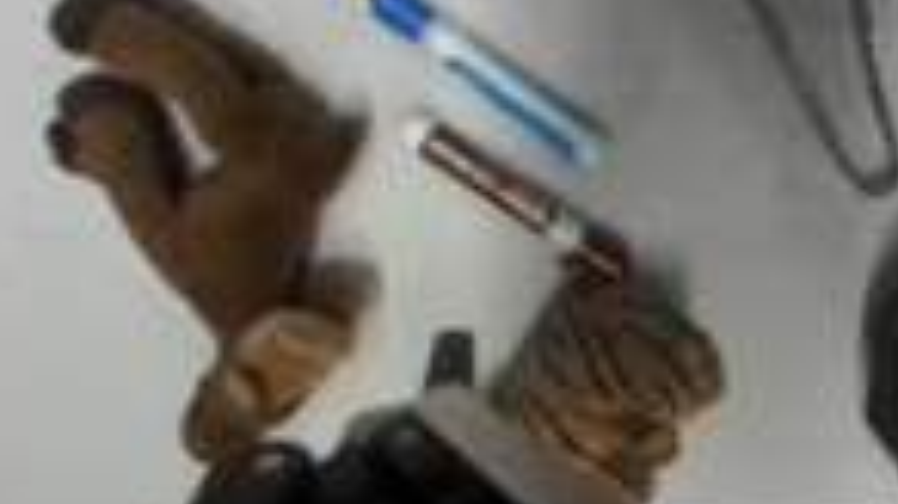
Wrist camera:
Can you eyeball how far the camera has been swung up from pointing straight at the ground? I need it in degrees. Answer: 24
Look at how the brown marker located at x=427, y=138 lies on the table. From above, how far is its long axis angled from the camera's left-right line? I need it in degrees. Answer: 33
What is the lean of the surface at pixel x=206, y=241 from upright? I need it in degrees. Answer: 88
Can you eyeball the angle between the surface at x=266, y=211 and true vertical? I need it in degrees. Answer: 63
